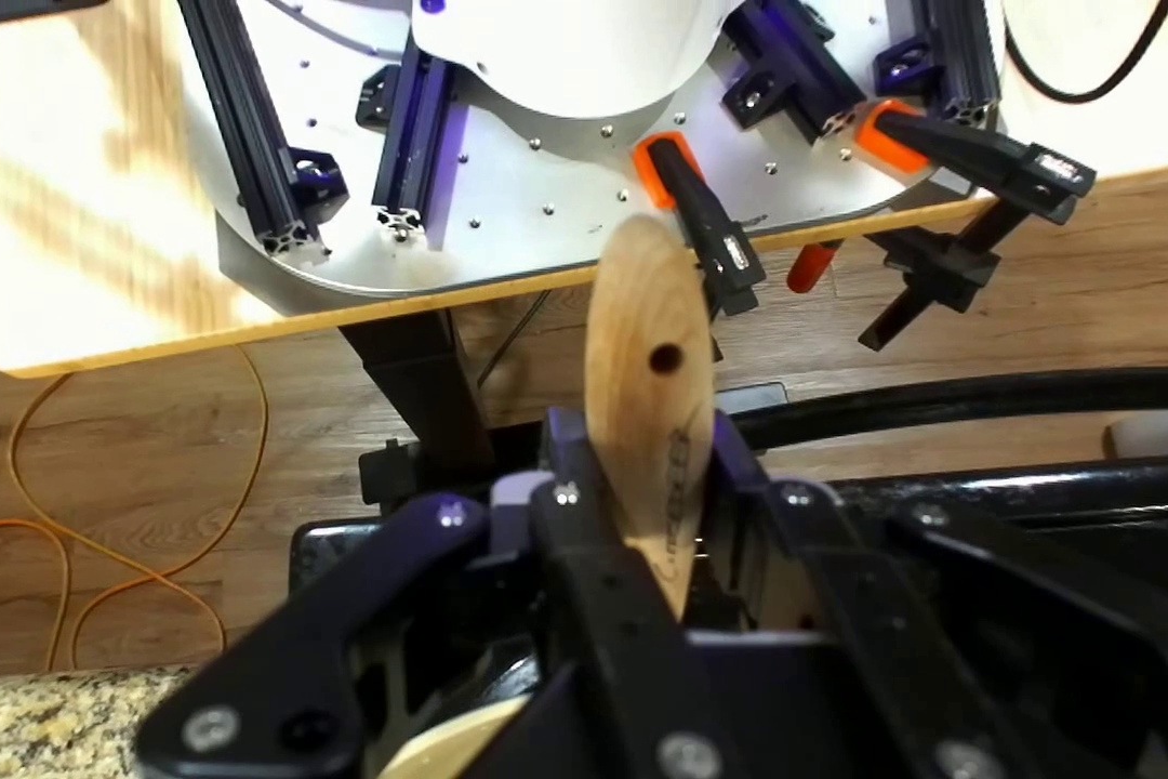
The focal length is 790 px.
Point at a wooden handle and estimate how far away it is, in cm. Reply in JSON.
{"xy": [650, 409], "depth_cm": 14.2}
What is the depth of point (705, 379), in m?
0.142
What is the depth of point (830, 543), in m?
0.109
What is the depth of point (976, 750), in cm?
7.0
